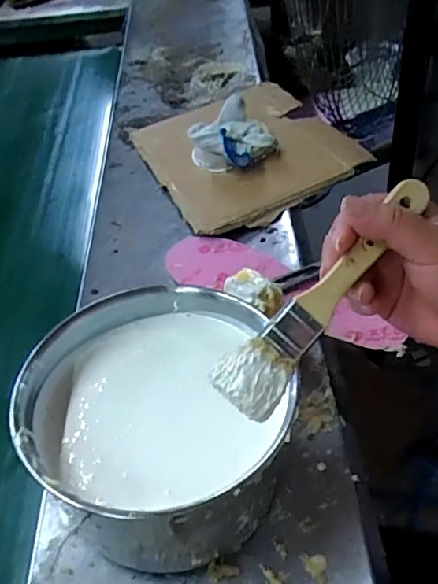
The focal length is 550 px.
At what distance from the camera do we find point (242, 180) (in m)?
0.675

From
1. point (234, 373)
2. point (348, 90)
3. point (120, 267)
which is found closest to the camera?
point (234, 373)

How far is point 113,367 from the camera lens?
0.397m

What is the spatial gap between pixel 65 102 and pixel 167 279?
56.9 cm

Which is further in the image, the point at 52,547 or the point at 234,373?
the point at 52,547

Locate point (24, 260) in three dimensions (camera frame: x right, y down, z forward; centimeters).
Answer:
(-24.6, -4.0, 71.4)

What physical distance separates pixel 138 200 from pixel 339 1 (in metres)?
0.708

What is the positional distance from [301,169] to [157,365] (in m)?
0.394

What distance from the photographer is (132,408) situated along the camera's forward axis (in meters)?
0.373

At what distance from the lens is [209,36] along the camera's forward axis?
111.4 centimetres

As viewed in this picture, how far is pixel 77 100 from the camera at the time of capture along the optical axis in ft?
3.398

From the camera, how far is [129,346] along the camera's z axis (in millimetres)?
410

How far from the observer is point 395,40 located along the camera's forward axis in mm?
1248

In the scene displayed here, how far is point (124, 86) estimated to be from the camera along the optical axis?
922 mm

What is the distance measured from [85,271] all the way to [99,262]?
0.020m

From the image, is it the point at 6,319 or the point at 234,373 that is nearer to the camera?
the point at 234,373

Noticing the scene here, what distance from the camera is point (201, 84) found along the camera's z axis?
93.3 cm

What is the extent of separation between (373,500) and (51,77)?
111.6 centimetres

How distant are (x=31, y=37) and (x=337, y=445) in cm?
139.4

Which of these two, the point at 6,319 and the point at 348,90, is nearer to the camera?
the point at 6,319

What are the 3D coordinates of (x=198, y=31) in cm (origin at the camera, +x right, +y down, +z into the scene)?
(-4.2, -53.1, 113.6)

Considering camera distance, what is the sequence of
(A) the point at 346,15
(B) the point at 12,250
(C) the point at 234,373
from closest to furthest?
1. (C) the point at 234,373
2. (B) the point at 12,250
3. (A) the point at 346,15

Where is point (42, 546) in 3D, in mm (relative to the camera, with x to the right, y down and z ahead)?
(-121, 175, 382)
